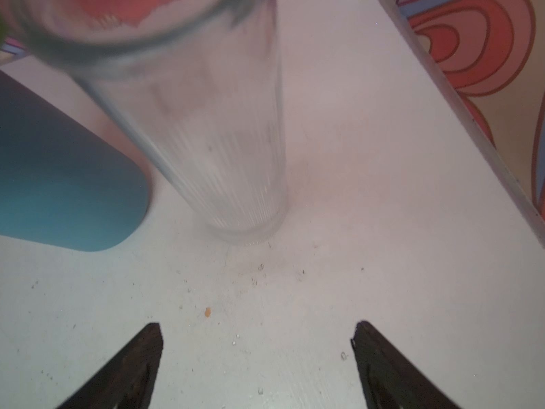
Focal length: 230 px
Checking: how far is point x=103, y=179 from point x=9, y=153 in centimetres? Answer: 6.2 centimeters
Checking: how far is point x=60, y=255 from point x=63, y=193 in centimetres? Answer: 13.1 centimeters
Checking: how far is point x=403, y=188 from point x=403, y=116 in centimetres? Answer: 8.1 centimeters
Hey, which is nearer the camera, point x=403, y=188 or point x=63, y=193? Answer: point x=63, y=193
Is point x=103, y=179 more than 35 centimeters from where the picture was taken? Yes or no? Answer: no
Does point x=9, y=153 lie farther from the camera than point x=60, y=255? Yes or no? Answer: no
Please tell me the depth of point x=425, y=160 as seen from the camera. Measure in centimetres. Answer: 25.1 centimeters
